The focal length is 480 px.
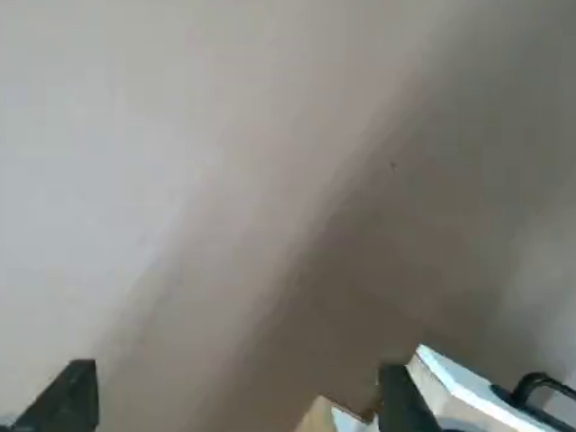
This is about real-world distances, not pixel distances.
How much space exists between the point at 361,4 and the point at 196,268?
0.329 metres

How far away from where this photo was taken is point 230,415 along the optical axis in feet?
1.821

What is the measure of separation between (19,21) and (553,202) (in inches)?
23.63

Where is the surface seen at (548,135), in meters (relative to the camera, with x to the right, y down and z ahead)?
(0.281, -0.087, 0.530)

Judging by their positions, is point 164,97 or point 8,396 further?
point 8,396

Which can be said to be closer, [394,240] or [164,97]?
[164,97]

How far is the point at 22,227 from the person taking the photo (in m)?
0.508

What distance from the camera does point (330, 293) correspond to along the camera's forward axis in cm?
54.1

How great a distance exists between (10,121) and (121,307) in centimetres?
23.1

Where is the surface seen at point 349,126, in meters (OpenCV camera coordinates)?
(0.065, -0.096, 0.515)

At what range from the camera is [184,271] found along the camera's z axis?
52.6cm

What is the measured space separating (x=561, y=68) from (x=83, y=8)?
1.653 ft

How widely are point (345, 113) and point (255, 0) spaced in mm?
149

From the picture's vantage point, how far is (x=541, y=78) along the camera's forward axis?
1.707ft

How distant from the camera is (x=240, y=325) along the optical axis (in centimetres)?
54.0

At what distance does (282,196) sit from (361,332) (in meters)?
0.179

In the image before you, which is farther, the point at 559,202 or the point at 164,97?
the point at 559,202

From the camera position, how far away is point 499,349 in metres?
0.563

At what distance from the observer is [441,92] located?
20.30 inches

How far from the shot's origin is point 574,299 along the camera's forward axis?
560 mm

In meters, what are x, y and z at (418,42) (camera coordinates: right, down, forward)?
(0.136, -0.181, 0.506)
